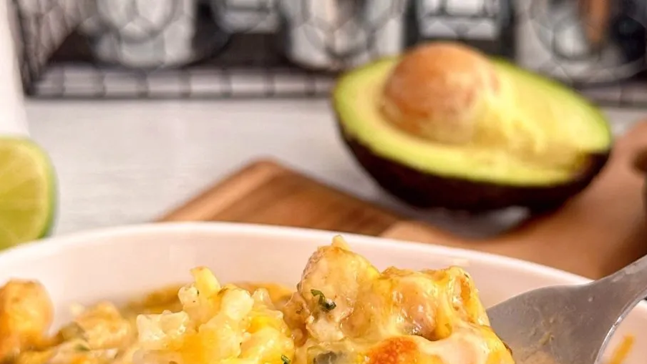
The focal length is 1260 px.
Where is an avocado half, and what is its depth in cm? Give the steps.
Pixel: (469, 131)
Endpoints: (335, 107), (607, 155)
Size in the image = √((607 − 335)² + (155 − 107)²) = 276 px
Real size ≈ 10.0 cm
Depth = focal length × real size / size in the image = 1260 × 10.0 / 276 = 45.7 cm
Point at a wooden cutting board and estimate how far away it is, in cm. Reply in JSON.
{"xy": [538, 241], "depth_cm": 43.7}
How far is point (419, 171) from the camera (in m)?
0.441
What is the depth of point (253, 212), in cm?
45.3
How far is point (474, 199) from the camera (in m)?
0.443
